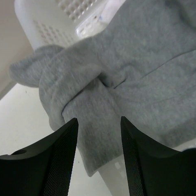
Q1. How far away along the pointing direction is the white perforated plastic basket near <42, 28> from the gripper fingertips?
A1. 5.9 inches

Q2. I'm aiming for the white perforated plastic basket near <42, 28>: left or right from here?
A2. left

